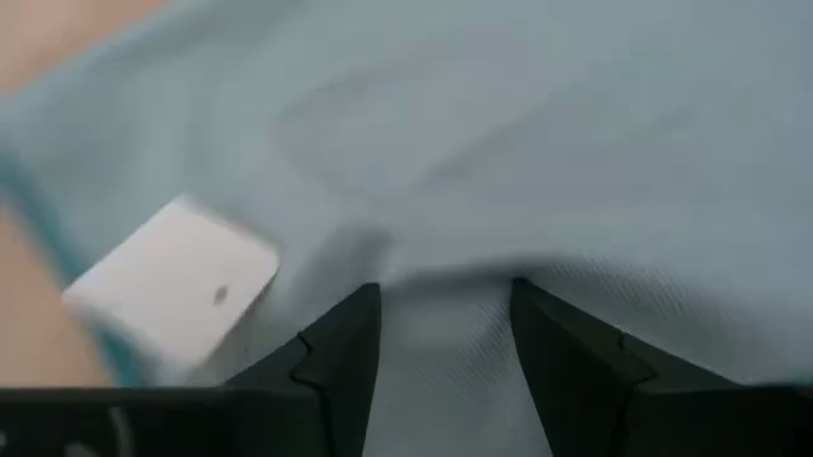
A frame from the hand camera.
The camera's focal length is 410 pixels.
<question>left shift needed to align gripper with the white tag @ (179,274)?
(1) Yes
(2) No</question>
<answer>1</answer>
